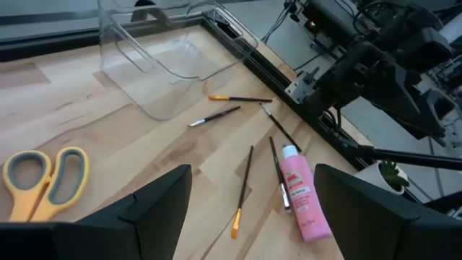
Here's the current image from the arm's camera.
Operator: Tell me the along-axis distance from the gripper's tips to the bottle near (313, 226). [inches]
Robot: Approximately 7.2 inches.
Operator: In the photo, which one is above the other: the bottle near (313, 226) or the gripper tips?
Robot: In the photo, the gripper tips are above the bottle near (313, 226).
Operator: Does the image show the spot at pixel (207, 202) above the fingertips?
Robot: No.
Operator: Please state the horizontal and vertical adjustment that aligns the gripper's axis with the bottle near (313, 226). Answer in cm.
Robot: It's 11.0 centimetres to the right and 19.6 centimetres down in the gripper's frame.
